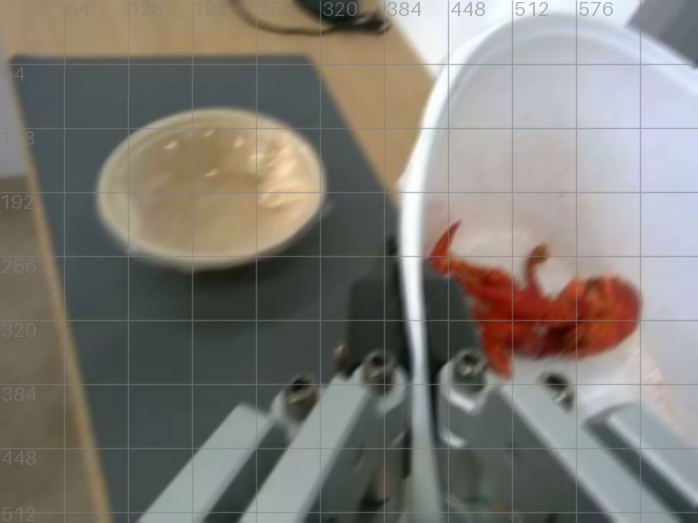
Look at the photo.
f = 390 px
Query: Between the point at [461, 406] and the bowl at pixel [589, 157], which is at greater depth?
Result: bowl at pixel [589, 157]
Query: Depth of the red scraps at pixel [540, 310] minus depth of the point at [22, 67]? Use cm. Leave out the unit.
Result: -27.9
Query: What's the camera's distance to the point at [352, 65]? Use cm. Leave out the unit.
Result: 70.9
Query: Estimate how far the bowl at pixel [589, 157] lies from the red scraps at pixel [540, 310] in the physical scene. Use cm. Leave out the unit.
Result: 6.5
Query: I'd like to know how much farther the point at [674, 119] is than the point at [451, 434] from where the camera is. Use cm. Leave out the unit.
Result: 8.3
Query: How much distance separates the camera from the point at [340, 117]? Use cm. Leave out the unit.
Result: 62.1
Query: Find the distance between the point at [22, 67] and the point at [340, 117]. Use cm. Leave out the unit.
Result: 39.5
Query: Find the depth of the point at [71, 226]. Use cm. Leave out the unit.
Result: 39.7
